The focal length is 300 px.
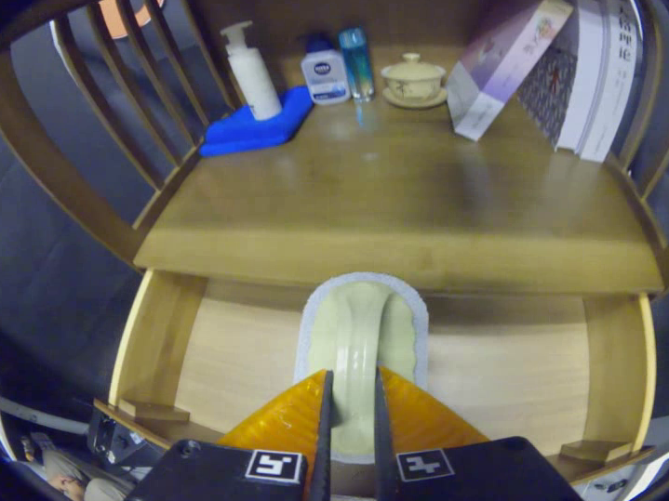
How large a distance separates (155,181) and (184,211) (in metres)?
0.064

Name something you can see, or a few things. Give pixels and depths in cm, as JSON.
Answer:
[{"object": "pale-green brush", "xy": [358, 333], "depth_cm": 13.4}, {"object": "worktop", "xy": [400, 203], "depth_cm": 24.5}]

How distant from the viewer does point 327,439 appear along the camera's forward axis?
0.079 meters

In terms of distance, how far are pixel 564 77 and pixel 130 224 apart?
502 millimetres

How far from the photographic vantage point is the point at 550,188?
8.64 inches

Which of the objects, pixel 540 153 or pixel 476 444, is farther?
pixel 540 153

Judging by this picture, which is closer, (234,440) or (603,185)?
(234,440)

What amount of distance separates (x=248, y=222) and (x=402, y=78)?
259mm

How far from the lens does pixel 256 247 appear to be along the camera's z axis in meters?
0.249

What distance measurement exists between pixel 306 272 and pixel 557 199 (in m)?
0.233

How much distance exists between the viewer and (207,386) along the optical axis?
11.97 inches

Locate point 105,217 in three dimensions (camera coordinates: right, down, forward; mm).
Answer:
(-234, -38, 235)

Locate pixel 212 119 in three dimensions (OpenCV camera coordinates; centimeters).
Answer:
(-18.6, -22.5, 38.1)

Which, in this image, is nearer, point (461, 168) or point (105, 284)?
point (461, 168)

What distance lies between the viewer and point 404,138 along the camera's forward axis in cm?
30.1

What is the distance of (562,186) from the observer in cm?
21.7

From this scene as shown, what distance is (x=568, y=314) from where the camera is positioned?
254 millimetres

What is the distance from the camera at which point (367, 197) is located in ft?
0.844
